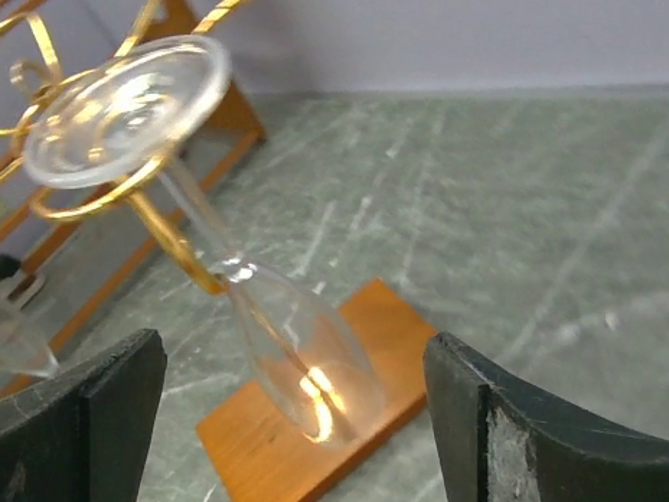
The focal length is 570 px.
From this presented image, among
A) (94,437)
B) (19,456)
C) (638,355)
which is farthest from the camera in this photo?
(638,355)

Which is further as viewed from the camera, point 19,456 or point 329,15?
point 329,15

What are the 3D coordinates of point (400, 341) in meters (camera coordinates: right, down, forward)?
(0.054, 0.075, 0.469)

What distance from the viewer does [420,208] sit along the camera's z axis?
58.0 cm

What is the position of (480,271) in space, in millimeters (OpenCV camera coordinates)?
(129, 19, 506)

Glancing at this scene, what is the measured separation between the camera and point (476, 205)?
55.6cm

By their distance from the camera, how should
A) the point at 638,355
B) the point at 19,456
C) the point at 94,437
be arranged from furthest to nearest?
the point at 638,355 → the point at 94,437 → the point at 19,456

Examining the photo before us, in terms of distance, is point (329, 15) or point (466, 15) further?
point (329, 15)

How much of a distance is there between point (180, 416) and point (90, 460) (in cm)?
45.4

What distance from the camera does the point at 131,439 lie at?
0.125 m

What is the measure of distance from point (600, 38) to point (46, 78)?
1.694 ft

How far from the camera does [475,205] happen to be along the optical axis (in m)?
0.556

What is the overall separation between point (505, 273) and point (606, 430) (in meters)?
0.430

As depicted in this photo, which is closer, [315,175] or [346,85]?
[315,175]

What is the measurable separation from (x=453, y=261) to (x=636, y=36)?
277 millimetres

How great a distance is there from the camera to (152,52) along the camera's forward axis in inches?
7.57

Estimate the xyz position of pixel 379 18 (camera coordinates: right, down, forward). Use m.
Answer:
(0.052, -0.267, 0.663)

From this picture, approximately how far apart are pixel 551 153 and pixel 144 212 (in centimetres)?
42.0

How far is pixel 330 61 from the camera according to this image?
0.753m

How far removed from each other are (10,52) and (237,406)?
0.633m

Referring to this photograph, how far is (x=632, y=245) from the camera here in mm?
468

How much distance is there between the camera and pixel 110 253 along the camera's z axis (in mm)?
731

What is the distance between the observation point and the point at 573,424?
0.274 feet
